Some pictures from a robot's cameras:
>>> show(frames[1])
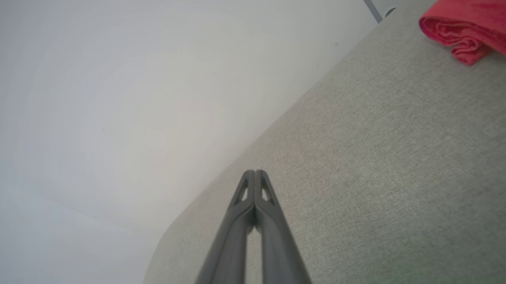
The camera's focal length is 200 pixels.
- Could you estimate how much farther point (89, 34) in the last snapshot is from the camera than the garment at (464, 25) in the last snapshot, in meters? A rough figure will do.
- 0.32 meters
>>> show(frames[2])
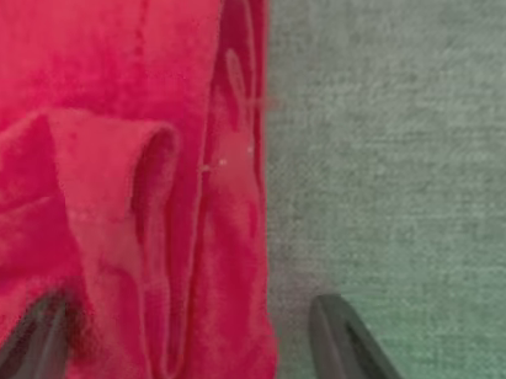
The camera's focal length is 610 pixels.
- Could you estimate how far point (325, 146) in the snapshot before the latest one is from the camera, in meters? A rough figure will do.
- 0.24 meters
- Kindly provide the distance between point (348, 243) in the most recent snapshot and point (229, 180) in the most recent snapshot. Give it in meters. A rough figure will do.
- 0.02 meters
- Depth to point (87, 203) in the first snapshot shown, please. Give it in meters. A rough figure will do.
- 0.86 meters
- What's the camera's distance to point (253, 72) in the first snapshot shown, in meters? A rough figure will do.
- 0.56 meters
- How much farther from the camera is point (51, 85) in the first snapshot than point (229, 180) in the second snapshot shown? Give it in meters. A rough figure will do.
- 0.45 meters
